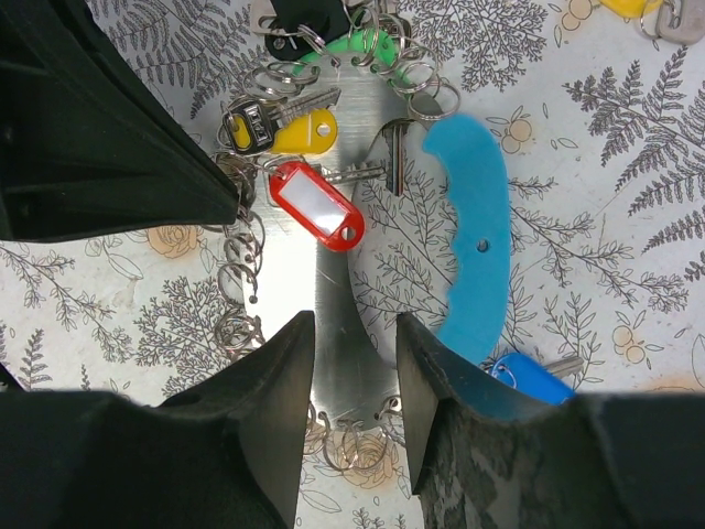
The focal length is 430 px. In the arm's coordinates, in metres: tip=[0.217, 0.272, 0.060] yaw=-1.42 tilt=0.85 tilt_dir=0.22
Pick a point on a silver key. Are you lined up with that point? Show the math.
Silver key: at (684, 27)
Going straight down, the gripper lands at: (365, 306)
Error right in the image ≈ 0.140 m
Error up in the image ≈ 0.122 m
Image right, in the arm's axes = (cos(yaw), sin(yaw)) = (cos(-1.42), sin(-1.42)) = (0.150, -0.989)
Image up, in the arm's axes = (-sin(yaw), cos(yaw)) = (0.989, 0.150)
Move = error right × image right + error up × image up = 0.140 × (0.150, -0.989) + 0.122 × (0.989, 0.150) = (0.142, -0.120) m
New position = tip + move = (0.217, 0.272) + (0.142, -0.120) = (0.359, 0.152) m
Length of the move = √(0.142² + (-0.120)²) = 0.186 m
Lined up (within 0.02 m)? 0.186 ≥ 0.02, so no
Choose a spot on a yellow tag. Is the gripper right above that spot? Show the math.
Yellow tag: at (312, 135)
Going straight down, the gripper lands at: (365, 306)
Error right in the image ≈ -0.022 m
Error up in the image ≈ 0.077 m
Image right, in the arm's axes = (cos(yaw), sin(yaw)) = (cos(-1.42), sin(-1.42)) = (0.150, -0.989)
Image up, in the arm's axes = (-sin(yaw), cos(yaw)) = (0.989, 0.150)
Move = error right × image right + error up × image up = -0.022 × (0.150, -0.989) + 0.077 × (0.989, 0.150) = (0.073, 0.033) m
New position = tip + move = (0.217, 0.272) + (0.073, 0.033) = (0.290, 0.305) m
Length of the move = √(0.073² + 0.033²) = 0.080 m
Lined up (within 0.02 m)? 0.080 ≥ 0.02, so no
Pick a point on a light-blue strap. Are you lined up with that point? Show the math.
Light-blue strap: at (464, 146)
Going straight down, the gripper lands at: (365, 306)
Error right in the image ≈ 0.045 m
Error up in the image ≈ 0.073 m
Image right, in the arm's axes = (cos(yaw), sin(yaw)) = (cos(-1.42), sin(-1.42)) = (0.150, -0.989)
Image up, in the arm's axes = (-sin(yaw), cos(yaw)) = (0.989, 0.150)
Move = error right × image right + error up × image up = 0.045 × (0.150, -0.989) + 0.073 × (0.989, 0.150) = (0.079, -0.034) m
New position = tip + move = (0.217, 0.272) + (0.079, -0.034) = (0.296, 0.238) m
Length of the move = √(0.079² + (-0.034)²) = 0.086 m
Lined up (within 0.02 m)? 0.086 ≥ 0.02, so no
